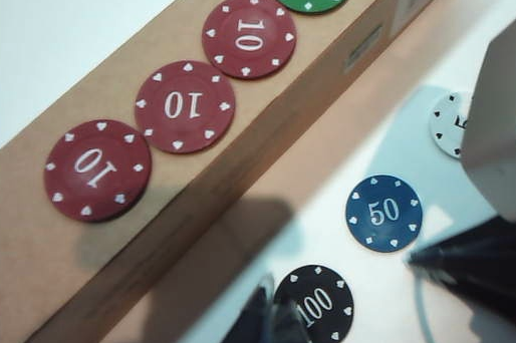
What's the approach distance from the fingertips to the blue chip at <382, 204>?
11.8 cm
What's the lateral misalignment of the rectangular box at <63, 276> relative to the jaws?
7.8 cm left
Relative to the hand, does the blue chip at <382, 204> fall on the left or right?
right
Along the gripper's pointing direction, how far is the fingertip plane from the rectangular box at <63, 276>?
4.8 cm
